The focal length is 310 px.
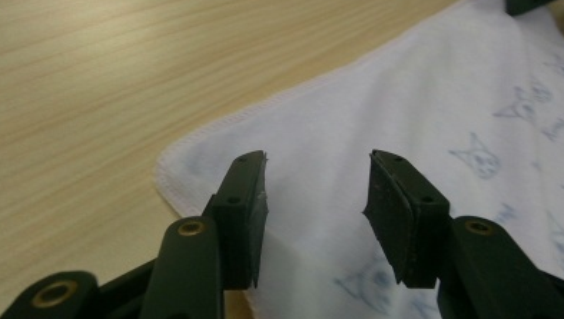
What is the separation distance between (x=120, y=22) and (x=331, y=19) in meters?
0.132

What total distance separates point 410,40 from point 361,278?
0.176 metres

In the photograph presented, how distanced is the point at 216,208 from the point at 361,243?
0.084 m

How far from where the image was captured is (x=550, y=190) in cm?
17.8

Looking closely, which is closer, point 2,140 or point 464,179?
point 2,140

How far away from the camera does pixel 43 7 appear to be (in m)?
0.161

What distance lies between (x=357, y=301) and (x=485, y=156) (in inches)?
4.79

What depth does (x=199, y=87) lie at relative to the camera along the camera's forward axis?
158 mm

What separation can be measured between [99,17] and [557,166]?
0.283 m

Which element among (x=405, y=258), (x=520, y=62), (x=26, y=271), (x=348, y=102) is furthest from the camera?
(x=520, y=62)

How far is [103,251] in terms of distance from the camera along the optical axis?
112mm

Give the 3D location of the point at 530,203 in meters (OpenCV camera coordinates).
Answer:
(0.138, 0.025, 0.169)

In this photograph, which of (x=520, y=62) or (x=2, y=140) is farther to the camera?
(x=520, y=62)

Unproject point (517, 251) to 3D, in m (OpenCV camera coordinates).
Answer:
(0.046, 0.018, 0.059)

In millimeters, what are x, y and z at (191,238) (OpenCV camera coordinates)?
(-19, 17, 66)

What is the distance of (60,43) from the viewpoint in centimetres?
15.2

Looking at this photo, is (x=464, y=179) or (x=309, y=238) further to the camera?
(x=464, y=179)

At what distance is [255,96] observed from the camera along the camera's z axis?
16.3 centimetres

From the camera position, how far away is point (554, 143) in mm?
201

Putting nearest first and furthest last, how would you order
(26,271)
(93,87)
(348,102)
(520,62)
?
(26,271)
(93,87)
(348,102)
(520,62)

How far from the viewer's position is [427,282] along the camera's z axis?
0.075 m

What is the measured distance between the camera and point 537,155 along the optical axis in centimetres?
19.1
